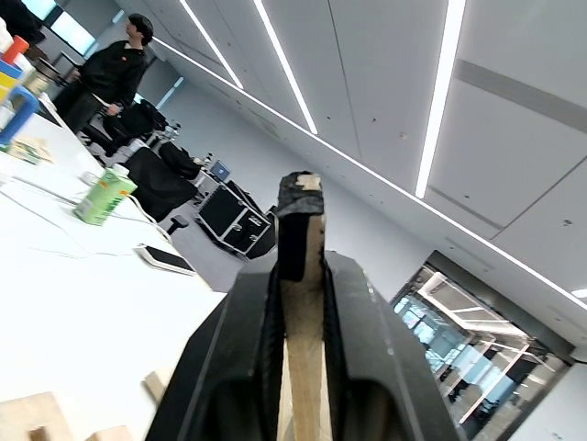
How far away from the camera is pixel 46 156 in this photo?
0.72 meters

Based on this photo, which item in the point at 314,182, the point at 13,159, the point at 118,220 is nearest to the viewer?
the point at 314,182

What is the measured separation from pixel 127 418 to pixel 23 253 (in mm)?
289

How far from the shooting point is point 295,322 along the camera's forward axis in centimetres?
8.5

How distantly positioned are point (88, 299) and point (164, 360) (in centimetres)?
14.3

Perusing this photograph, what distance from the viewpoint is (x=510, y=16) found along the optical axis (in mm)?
1528

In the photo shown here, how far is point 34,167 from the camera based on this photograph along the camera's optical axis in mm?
635

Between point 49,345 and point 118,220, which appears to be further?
point 118,220

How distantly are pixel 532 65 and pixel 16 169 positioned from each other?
2.48m

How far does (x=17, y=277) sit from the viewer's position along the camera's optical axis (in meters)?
0.35

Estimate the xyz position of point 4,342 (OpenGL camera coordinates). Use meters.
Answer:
(-0.295, -0.102, -0.272)

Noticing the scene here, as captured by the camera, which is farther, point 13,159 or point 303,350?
point 13,159

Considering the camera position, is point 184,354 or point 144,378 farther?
point 144,378

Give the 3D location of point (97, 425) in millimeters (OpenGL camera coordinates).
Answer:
(-199, -183, -272)

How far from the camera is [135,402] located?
0.32m

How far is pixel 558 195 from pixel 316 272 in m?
3.25

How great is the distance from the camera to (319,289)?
0.08m

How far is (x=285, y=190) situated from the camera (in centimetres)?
7.9

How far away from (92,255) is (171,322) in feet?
0.63

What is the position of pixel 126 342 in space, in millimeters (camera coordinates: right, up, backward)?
(-244, -144, -393)

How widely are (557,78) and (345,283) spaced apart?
2433mm

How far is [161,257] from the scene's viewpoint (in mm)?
682

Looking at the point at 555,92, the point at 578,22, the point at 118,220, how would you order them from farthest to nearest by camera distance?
1. the point at 555,92
2. the point at 578,22
3. the point at 118,220
